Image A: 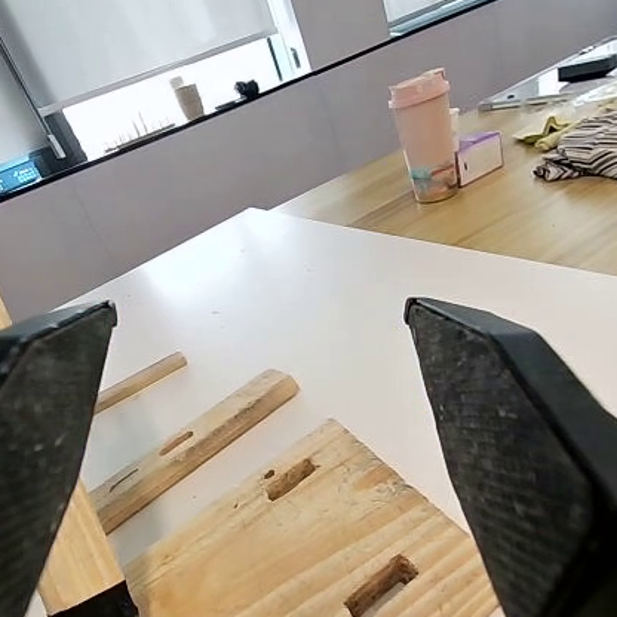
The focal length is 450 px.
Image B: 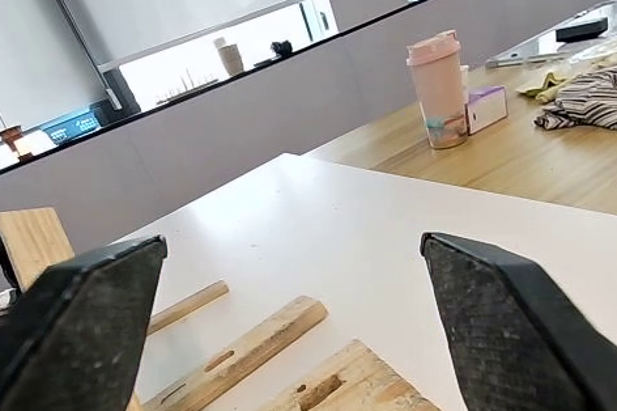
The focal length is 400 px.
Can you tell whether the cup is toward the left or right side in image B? right
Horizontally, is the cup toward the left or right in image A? right
